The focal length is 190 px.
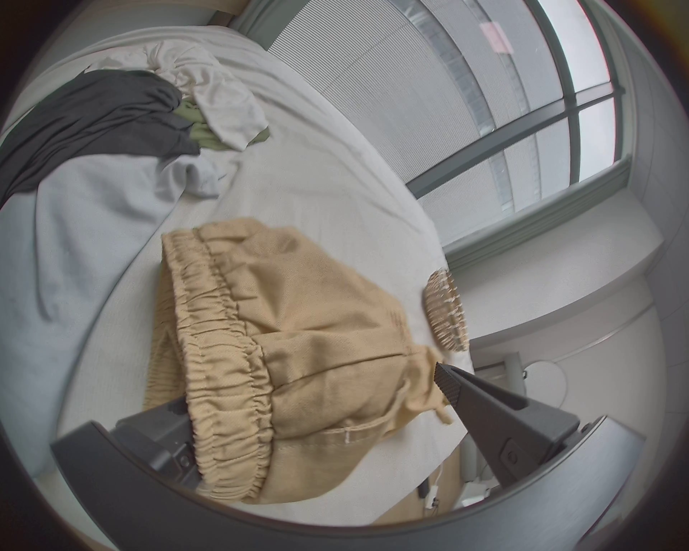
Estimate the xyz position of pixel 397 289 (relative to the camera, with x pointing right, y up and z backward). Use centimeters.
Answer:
(12.7, -3.4, -42.9)

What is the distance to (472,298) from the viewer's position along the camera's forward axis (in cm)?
168.7

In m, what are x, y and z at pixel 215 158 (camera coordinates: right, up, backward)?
(-0.174, 0.160, -0.196)

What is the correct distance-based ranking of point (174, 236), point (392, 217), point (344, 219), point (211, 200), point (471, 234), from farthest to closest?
point (471, 234) > point (392, 217) > point (344, 219) > point (211, 200) > point (174, 236)

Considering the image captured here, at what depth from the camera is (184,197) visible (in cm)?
15.1

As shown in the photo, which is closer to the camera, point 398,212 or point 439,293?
point 439,293

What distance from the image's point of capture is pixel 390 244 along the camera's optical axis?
50.3 centimetres

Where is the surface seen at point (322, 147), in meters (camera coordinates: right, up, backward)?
(-0.054, 0.337, -0.429)

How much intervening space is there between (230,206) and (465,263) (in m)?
2.084

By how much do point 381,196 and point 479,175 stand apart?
111.6cm

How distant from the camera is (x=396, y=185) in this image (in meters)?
0.917

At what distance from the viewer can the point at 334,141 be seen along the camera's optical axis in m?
0.508

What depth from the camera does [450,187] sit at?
1.218m

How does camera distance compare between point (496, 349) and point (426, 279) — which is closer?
point (426, 279)

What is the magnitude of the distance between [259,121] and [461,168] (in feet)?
4.505

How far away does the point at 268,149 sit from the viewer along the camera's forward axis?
27.9 cm

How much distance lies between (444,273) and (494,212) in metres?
1.471

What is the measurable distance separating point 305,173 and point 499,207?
1.796m

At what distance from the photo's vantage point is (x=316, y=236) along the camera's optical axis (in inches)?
11.39

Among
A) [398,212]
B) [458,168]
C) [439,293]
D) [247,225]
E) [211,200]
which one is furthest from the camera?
[458,168]

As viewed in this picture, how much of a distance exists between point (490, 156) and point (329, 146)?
1.261 metres

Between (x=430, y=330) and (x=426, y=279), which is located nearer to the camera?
(x=430, y=330)

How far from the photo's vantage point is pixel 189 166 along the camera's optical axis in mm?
136
